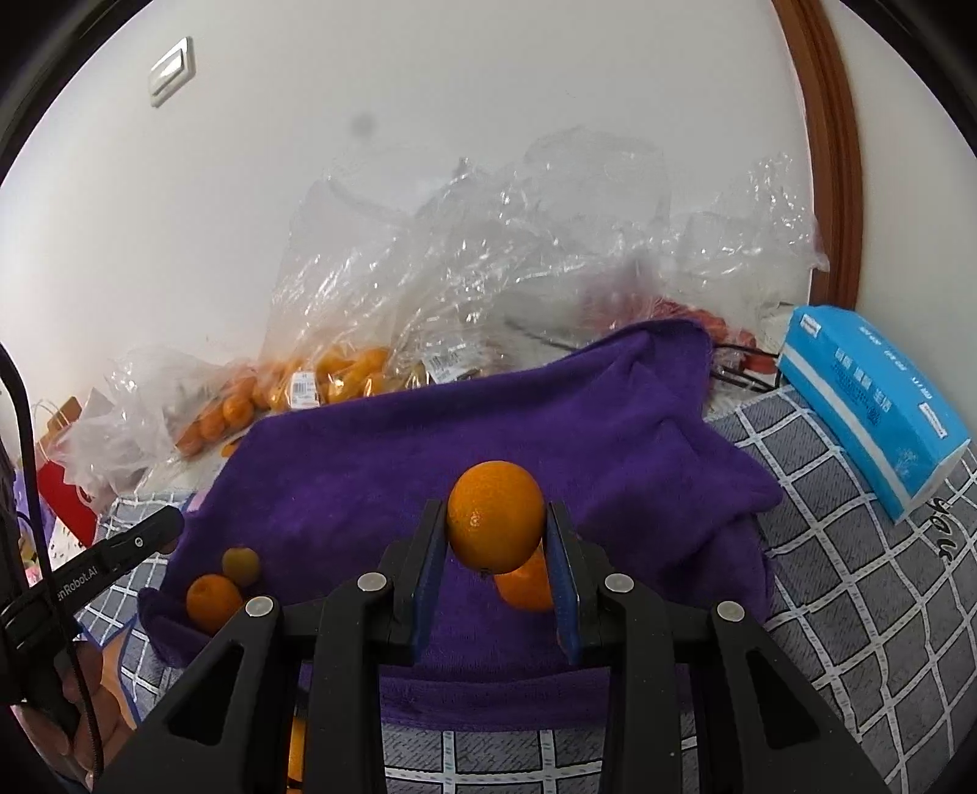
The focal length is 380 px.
Give your best guess for how wide the glossy round orange located at <496, 511> is. 2.9 cm
Estimate, in the real 3D scene, the distance from the glossy round orange located at <496, 511> to the purple towel located at <609, 428>. 13.2 cm
What's the depth to the purple towel located at <609, 428>? 21.6 cm
